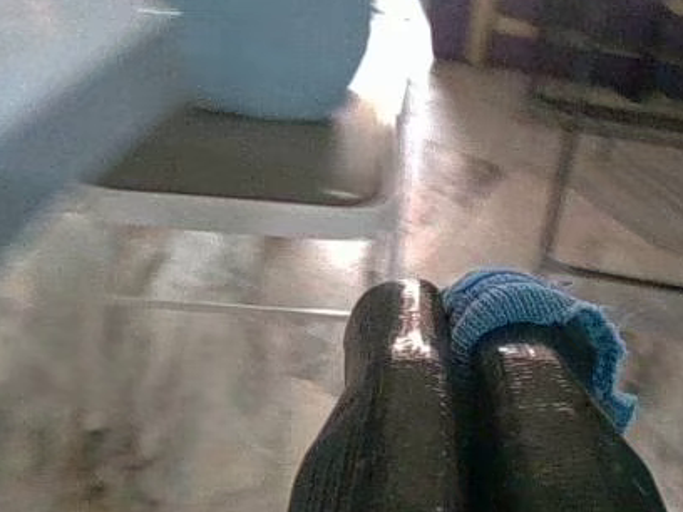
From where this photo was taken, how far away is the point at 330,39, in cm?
85.2 centimeters
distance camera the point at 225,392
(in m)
1.022 meters
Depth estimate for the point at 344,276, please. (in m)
1.255 meters
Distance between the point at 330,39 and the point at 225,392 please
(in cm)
52.3 centimeters
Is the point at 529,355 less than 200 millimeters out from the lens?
yes
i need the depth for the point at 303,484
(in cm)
7.1 centimeters
